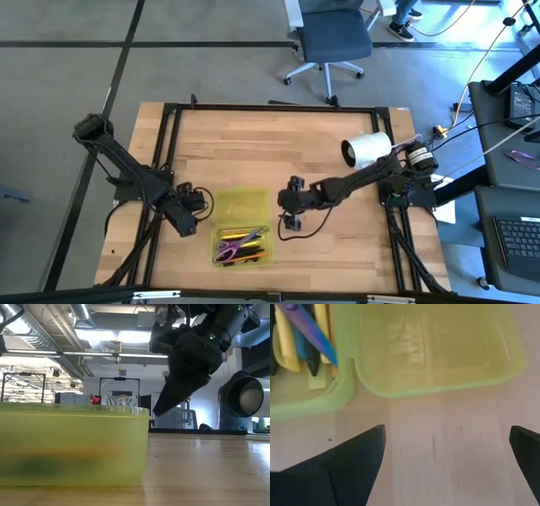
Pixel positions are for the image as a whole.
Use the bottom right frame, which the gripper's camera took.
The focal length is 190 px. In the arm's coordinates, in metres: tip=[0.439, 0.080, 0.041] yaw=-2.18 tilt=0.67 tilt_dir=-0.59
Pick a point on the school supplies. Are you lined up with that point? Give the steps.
School supplies: at (283, 339)
Going straight down, the gripper lands at: (444, 445)
Offset right in the image: about -0.140 m
Offset up in the image: about 0.089 m
Image right, in the arm's axes = (cos(yaw), sin(yaw)) = (cos(-2.18), sin(-2.18)) = (-0.572, -0.820)
Image up, in the arm's axes = (-sin(yaw), cos(yaw)) = (0.820, -0.572)
Move = offset right * image right + offset up * image up = -0.140 * (-0.572, -0.820) + 0.089 * (0.820, -0.572) = (0.153, 0.064) m
Goal = tip + move = (0.439, 0.080) + (0.153, 0.064) = (0.592, 0.144) m
Length of the move = sqrt(0.153^2 + 0.064^2) = 0.166 m
Lined up (within 0.02 m)? 0.166 >= 0.02, so no
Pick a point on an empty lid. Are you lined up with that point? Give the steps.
Empty lid: at (431, 349)
Going straight down, the gripper lands at: (444, 445)
Offset right in the image: about -0.010 m
Offset up in the image: about 0.088 m
Image right, in the arm's axes = (cos(yaw), sin(yaw)) = (cos(-2.18), sin(-2.18)) = (-0.572, -0.820)
Image up, in the arm's axes = (-sin(yaw), cos(yaw)) = (0.820, -0.572)
Move = offset right * image right + offset up * image up = -0.010 * (-0.572, -0.820) + 0.088 * (0.820, -0.572) = (0.078, -0.042) m
Goal = tip + move = (0.439, 0.080) + (0.078, -0.042) = (0.517, 0.038) m
Length of the move = sqrt(0.078^2 + (-0.042)^2) = 0.089 m
Lined up (within 0.02 m)? 0.089 >= 0.02, so no
